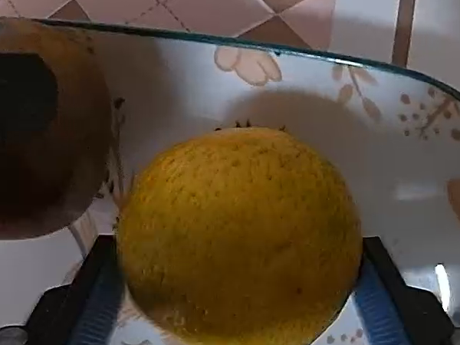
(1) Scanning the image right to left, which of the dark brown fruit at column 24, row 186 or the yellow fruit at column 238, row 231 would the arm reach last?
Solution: the dark brown fruit
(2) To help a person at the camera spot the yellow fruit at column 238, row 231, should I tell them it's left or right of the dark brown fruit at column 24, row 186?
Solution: right
